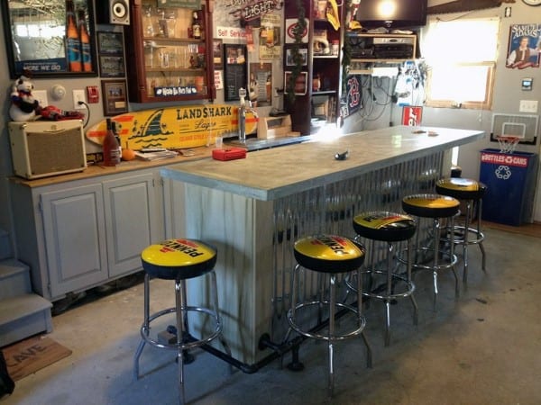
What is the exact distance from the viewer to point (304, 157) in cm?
287

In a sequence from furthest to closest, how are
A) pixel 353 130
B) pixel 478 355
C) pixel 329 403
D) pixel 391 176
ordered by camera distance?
1. pixel 353 130
2. pixel 391 176
3. pixel 478 355
4. pixel 329 403

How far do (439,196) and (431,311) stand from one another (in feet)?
2.48

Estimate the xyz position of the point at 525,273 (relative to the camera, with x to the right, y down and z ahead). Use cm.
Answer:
(197, 55, 387)

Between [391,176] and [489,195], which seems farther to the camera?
[489,195]

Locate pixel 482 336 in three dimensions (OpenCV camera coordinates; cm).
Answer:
(125, 79, 294)

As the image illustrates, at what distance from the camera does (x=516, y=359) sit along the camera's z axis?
271cm

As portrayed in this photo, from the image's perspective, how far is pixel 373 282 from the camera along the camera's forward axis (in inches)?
138

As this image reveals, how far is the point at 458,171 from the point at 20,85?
11.6 feet

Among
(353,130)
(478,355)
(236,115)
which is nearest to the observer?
(478,355)

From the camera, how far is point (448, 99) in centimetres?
555

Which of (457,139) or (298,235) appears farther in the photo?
(457,139)

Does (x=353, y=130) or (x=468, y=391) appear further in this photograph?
(x=353, y=130)

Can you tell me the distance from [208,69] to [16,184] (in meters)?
1.74

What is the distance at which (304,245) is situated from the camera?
242cm

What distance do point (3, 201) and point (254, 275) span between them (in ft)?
6.01

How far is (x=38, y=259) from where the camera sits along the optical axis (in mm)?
2988

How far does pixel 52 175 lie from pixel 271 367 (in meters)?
1.75

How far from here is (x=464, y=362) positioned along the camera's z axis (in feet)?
8.77

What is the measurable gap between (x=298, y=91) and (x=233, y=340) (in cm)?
290

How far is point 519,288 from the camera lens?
360cm

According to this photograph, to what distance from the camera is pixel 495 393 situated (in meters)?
2.41

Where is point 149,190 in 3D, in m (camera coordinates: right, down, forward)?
(-0.84, -0.08, 3.48)
